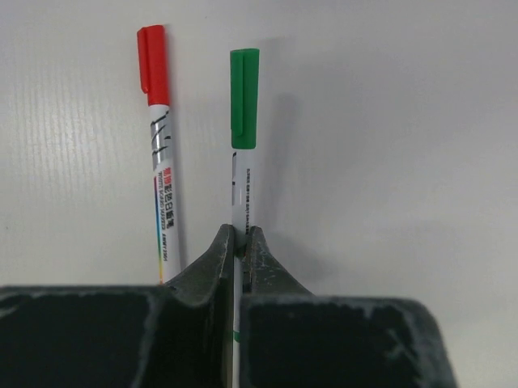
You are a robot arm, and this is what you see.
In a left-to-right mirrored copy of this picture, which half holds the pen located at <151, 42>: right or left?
Right.

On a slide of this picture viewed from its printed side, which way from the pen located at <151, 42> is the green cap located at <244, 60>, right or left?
Right.

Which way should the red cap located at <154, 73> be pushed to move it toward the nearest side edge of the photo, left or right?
Left.

